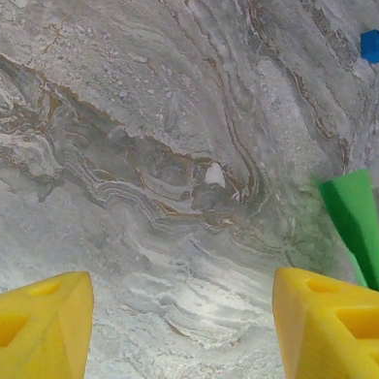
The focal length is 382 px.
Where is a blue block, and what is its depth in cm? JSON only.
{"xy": [375, 46], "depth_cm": 46.0}
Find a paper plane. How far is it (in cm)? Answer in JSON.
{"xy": [357, 218], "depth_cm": 38.1}
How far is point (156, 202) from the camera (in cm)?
25.9
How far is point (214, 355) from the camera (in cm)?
27.4
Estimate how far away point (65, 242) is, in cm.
21.8
